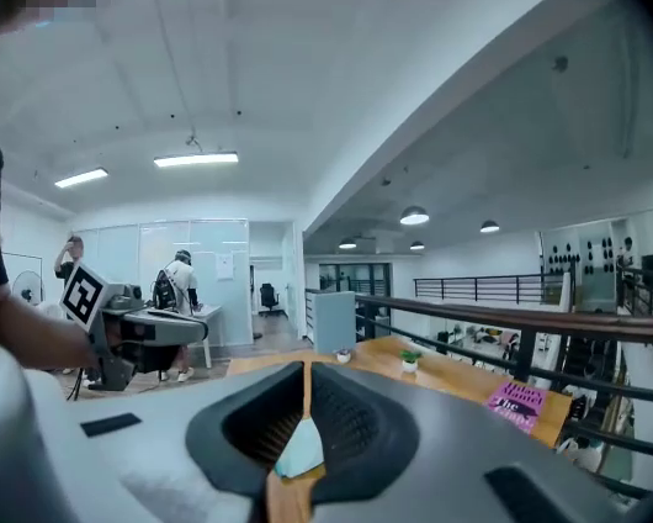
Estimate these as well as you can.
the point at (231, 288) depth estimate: 305.9 cm
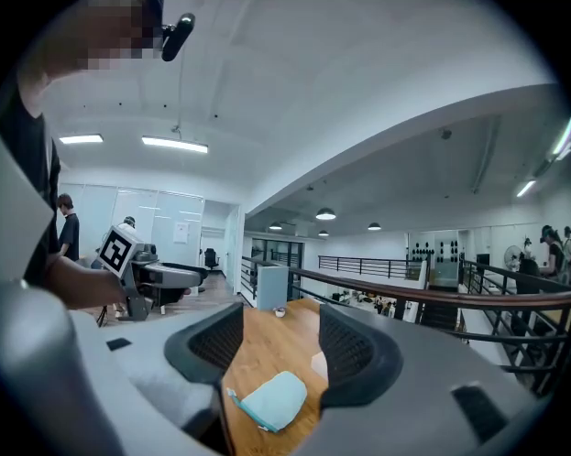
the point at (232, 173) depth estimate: 338.9 cm
